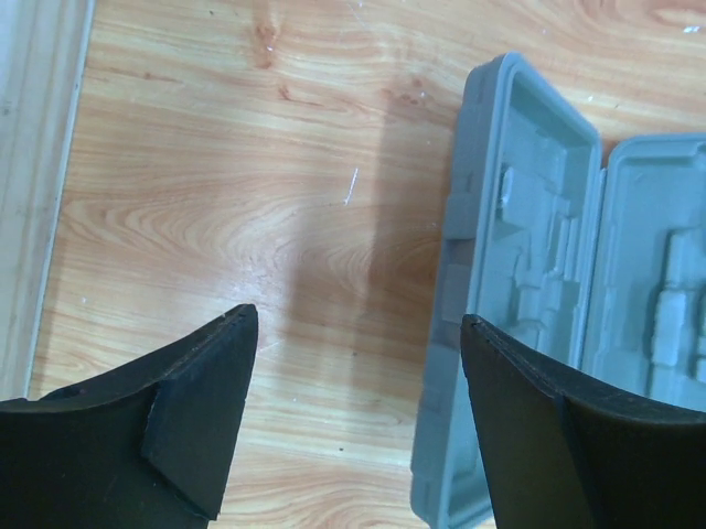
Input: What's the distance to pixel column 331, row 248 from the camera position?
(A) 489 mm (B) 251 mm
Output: B
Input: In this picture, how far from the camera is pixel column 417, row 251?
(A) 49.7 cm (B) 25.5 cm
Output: B
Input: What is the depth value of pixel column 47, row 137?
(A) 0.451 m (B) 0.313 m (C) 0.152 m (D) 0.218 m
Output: D
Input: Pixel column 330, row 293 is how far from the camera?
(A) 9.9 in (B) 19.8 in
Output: A
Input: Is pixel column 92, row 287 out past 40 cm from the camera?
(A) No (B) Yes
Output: A
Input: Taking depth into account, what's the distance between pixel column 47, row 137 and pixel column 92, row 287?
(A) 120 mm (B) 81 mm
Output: B
